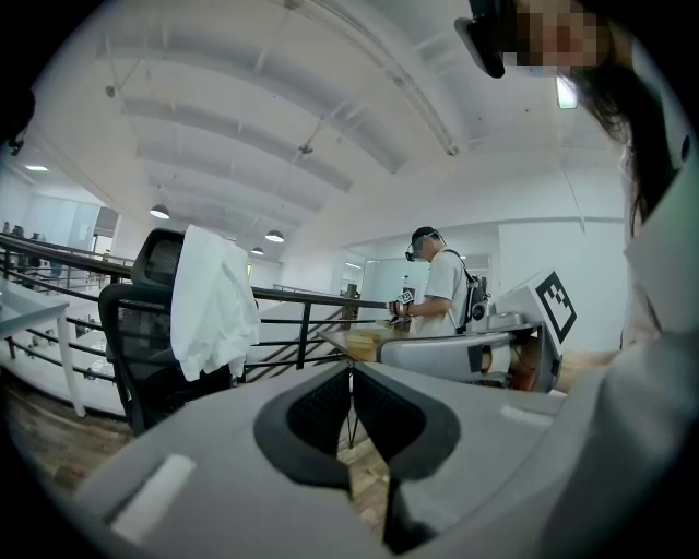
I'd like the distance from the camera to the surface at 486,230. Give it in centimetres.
Somewhere near 200.5 cm.
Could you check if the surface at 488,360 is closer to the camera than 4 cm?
No
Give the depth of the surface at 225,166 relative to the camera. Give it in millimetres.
The surface at 225,166 sits about 2854 mm away.
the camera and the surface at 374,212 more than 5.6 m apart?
No
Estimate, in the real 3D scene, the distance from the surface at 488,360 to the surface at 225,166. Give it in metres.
It comes to 4.964 m.
